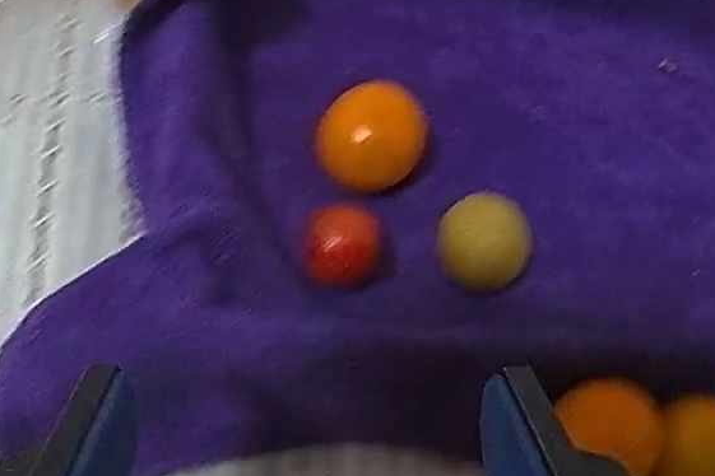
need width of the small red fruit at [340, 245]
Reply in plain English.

Just about 0.8 in.

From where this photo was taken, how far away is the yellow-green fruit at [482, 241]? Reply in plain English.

It's roughly 8.3 in from the lens.

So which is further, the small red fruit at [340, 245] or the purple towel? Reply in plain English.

My answer is the purple towel.

